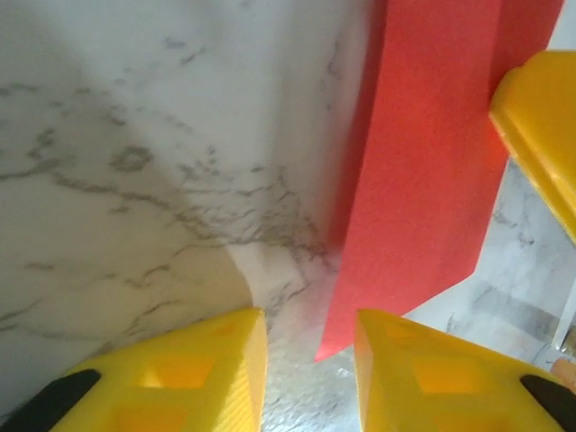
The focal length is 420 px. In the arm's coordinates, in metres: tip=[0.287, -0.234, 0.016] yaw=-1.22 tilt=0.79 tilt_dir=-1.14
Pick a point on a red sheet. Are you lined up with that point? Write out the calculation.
Red sheet: pixel (474, 5)
Spot straight below the gripper: (292, 316)
Error right in the image: about 0.060 m
Error up in the image: about 0.067 m
Image right, in the arm's axes = (cos(yaw), sin(yaw)) = (cos(-1.22), sin(-1.22)) = (0.344, -0.939)
Image up, in the arm's axes = (-sin(yaw), cos(yaw)) = (0.939, 0.344)
Move = error right * image right + error up * image up = 0.060 * (0.344, -0.939) + 0.067 * (0.939, 0.344) = (0.084, -0.033) m
Target = tip + move = (0.287, -0.234) + (0.084, -0.033) = (0.371, -0.267) m
Length of the move = sqrt(0.084^2 + (-0.033)^2) = 0.090 m
Lined up (within 0.02 m)? 0.090 >= 0.02, so no
